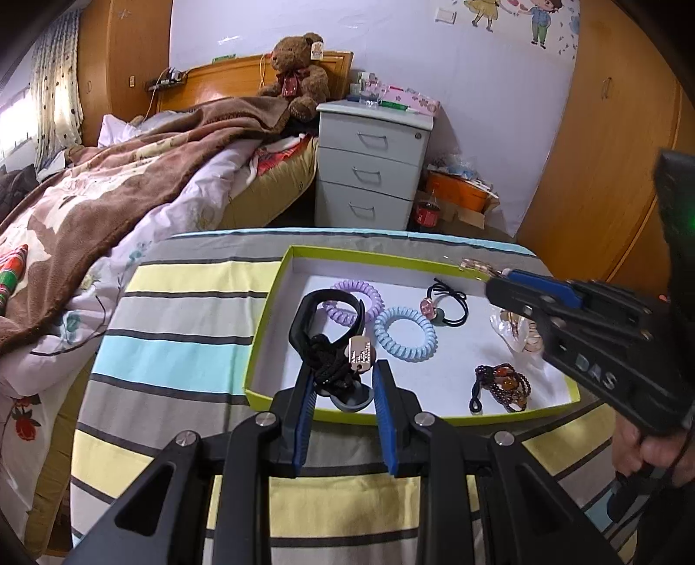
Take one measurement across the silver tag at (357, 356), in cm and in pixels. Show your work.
Real size ≈ 1.7 cm
Edges: (357, 335), (358, 373)
Size in the image = √((358 − 357)² + (373 − 335)²) = 38 px
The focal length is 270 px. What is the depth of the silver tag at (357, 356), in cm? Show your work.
Depth = focal length × real size ÷ size in the image = 270 × 1.7 ÷ 38 = 12.1 cm
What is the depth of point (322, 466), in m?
0.15
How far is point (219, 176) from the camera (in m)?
0.54
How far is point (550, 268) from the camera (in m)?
0.81
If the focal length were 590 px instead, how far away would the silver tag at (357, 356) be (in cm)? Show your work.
Depth = focal length × real size ÷ size in the image = 590 × 1.7 ÷ 38 = 26.4 cm
